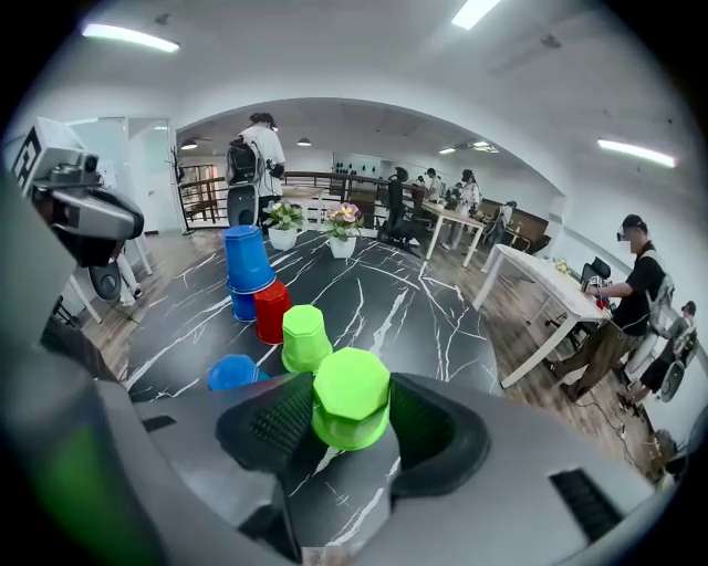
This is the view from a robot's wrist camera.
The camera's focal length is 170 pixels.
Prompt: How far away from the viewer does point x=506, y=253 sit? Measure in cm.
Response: 98 centimeters

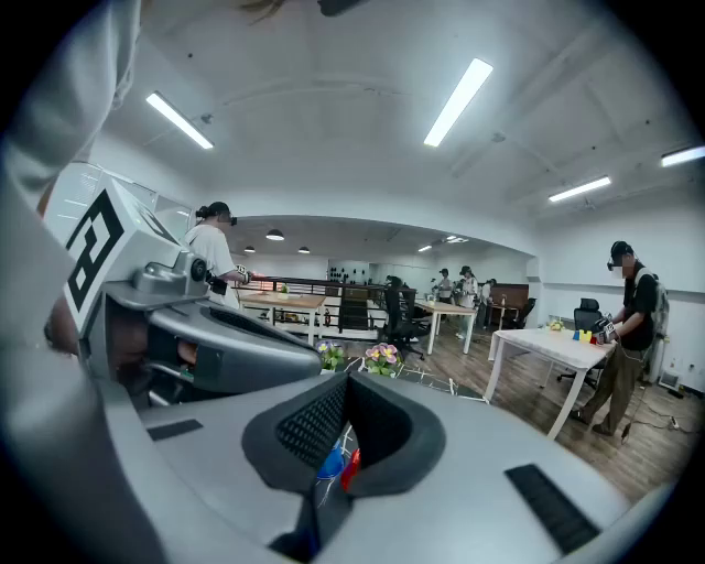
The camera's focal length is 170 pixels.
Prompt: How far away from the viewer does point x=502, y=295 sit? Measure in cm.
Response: 369 centimeters

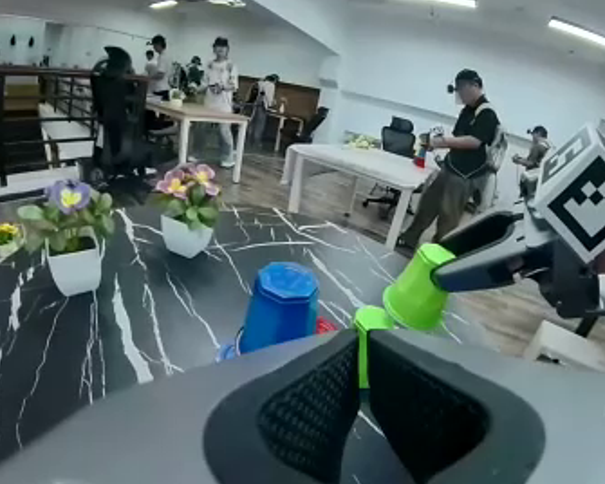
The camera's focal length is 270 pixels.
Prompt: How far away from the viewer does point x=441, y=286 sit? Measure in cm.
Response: 24 centimeters

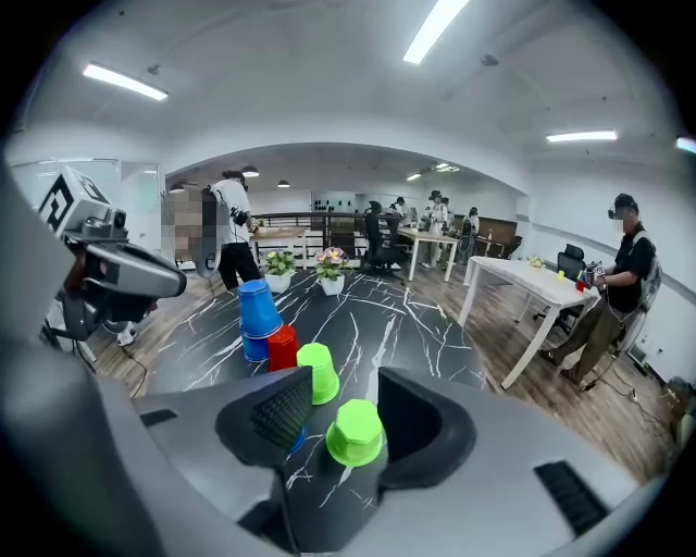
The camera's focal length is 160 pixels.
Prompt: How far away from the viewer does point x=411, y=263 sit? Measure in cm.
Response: 249 centimeters

